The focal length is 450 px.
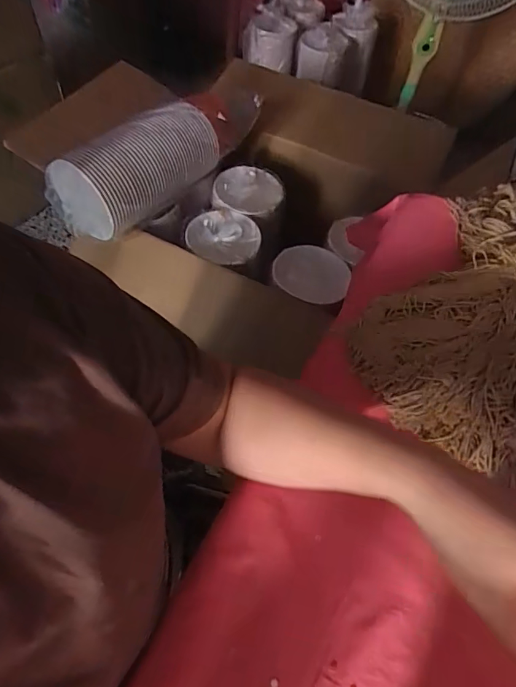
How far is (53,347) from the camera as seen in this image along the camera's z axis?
0.765ft

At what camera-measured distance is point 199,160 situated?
0.963 m

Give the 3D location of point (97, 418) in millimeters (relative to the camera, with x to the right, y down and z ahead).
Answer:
(-93, 43, 261)

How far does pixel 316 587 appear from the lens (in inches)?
13.96

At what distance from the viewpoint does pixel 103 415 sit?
0.867 ft

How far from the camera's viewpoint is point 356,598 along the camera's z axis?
353mm

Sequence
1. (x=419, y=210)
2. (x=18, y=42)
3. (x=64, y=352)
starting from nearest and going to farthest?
(x=64, y=352) → (x=419, y=210) → (x=18, y=42)

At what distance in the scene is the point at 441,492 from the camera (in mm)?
266

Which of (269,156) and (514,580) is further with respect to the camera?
(269,156)

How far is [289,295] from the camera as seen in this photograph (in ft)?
3.019

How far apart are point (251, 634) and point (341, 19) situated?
6.557 feet

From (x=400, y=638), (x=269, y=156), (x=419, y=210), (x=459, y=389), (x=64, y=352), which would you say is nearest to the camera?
(x=64, y=352)

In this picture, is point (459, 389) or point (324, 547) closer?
point (324, 547)

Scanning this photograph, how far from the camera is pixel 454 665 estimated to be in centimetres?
33.2

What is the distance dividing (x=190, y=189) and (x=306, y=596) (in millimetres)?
962

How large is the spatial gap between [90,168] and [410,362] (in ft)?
2.390

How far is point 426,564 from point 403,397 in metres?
0.146

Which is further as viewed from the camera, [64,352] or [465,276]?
[465,276]

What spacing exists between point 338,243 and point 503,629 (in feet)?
2.832

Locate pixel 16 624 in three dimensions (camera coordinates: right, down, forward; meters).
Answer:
(-0.124, 0.144, 0.232)

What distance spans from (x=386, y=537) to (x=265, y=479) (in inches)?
4.40

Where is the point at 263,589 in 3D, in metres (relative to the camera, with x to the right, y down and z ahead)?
(0.005, 0.191, 0.350)

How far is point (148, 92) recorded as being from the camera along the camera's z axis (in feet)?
3.848
